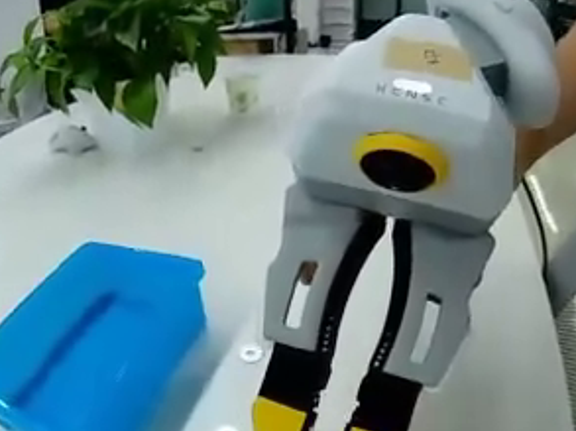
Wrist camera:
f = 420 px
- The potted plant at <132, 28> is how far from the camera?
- 48.3 centimeters.
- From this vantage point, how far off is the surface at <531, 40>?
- 10.1 centimeters.
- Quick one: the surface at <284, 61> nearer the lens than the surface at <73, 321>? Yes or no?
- No.
